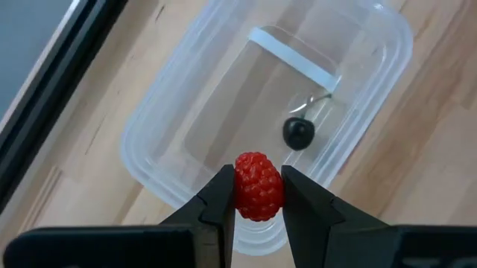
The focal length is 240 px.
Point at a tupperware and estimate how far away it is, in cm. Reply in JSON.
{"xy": [223, 112], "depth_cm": 20.0}
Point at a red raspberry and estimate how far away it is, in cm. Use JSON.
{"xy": [259, 185], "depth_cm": 9.2}
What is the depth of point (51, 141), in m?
0.205
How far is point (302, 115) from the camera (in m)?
0.197
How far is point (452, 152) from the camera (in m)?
0.190
